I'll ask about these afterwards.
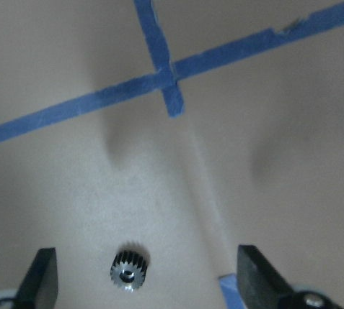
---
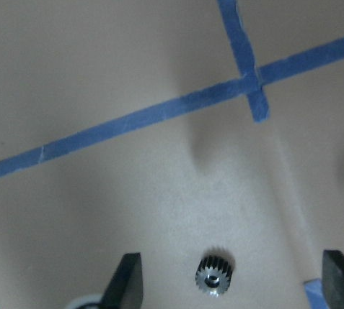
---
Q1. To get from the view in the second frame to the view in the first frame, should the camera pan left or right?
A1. right

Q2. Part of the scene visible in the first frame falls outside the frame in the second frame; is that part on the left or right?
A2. right

